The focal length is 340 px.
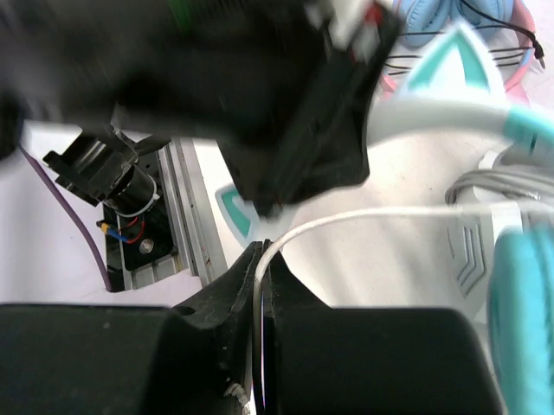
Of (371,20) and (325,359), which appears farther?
(371,20)

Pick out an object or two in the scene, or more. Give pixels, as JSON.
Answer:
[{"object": "thin whitish cable", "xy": [389, 213]}, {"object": "turquoise ear cup", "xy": [519, 328]}]

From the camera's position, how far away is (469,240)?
0.267m

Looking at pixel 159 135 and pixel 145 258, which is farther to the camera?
pixel 145 258

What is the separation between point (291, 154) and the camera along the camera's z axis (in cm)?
14.0

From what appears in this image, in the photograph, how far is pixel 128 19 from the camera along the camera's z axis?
0.286ft

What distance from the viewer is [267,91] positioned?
125 millimetres

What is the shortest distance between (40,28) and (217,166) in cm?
38.8

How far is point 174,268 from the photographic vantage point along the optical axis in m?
0.415

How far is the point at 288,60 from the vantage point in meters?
0.125

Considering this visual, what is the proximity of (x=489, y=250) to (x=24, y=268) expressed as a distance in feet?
1.865

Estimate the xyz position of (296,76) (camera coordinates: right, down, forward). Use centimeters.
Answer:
(0.7, -5.2, 12.8)

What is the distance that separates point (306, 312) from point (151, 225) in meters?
0.441

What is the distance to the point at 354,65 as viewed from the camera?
120mm

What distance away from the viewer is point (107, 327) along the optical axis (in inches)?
1.28

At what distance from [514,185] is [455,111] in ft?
0.493

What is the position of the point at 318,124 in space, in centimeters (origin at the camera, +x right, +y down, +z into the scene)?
(1.7, -3.5, 13.5)

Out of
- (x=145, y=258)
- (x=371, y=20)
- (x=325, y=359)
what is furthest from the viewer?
(x=145, y=258)
